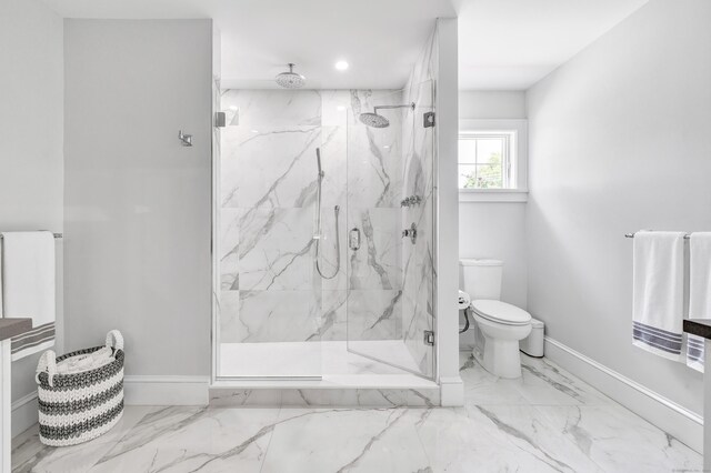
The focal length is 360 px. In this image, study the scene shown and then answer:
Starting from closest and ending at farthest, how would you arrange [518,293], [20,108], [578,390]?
[20,108], [578,390], [518,293]

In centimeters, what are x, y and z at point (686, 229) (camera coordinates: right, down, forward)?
(166, -4, 183)

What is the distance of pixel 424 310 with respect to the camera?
239 cm

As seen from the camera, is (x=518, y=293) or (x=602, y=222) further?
(x=518, y=293)

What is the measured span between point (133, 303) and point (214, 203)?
0.79 metres

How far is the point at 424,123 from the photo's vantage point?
2320 mm

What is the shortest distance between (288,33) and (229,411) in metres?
2.37

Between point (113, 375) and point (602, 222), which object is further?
point (602, 222)

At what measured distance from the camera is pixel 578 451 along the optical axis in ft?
5.72

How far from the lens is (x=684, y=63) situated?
1.83 meters

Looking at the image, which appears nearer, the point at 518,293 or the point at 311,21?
the point at 311,21

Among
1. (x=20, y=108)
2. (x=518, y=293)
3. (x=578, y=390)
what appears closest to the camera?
(x=20, y=108)

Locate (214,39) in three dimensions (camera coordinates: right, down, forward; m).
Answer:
(-0.88, -1.23, 2.27)

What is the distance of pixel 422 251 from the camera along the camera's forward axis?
7.95 ft

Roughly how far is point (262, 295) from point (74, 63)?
1.81m

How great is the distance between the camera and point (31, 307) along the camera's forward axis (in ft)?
6.13

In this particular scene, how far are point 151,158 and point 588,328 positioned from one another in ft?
10.2

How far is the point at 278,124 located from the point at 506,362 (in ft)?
7.51

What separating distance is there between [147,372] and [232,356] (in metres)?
0.50

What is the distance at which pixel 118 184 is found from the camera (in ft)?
7.30

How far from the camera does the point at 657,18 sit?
198cm

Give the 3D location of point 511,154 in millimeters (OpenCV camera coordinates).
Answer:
(1452, -759, 3385)

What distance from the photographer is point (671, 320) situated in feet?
5.94
